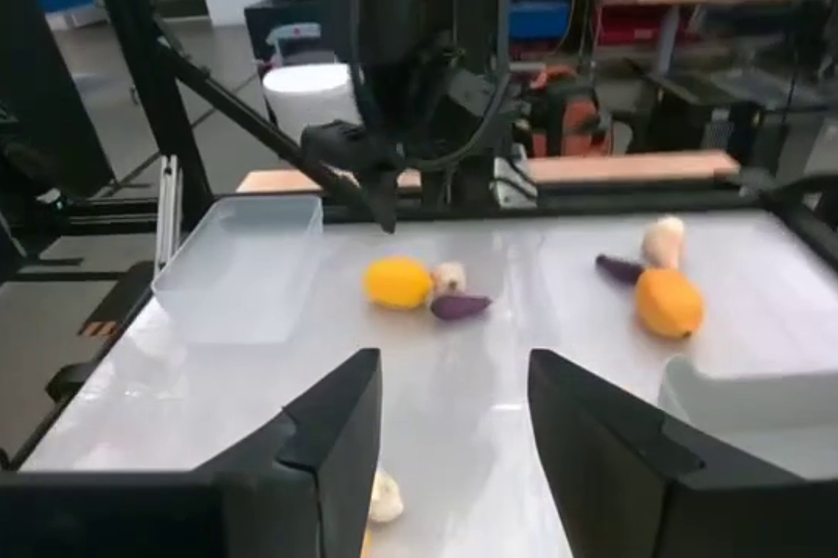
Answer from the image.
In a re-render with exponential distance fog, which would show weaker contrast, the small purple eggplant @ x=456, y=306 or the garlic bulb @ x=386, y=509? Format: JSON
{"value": "the small purple eggplant"}
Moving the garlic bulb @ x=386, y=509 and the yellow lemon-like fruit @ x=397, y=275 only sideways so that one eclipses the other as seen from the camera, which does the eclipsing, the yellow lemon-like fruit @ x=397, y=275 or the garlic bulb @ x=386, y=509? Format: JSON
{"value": "the garlic bulb"}
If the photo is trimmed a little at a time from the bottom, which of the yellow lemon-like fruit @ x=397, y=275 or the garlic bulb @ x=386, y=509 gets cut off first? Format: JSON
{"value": "the garlic bulb"}
